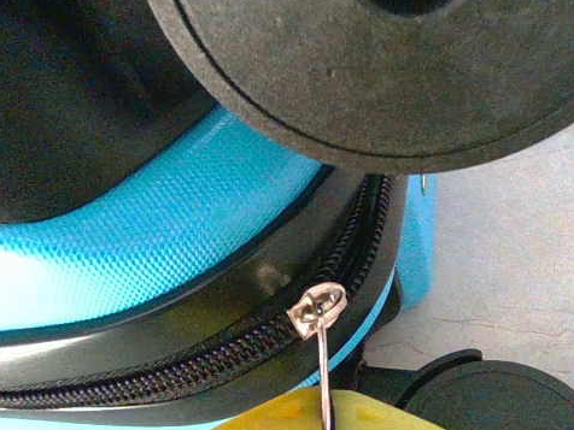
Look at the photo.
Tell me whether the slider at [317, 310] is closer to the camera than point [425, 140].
no
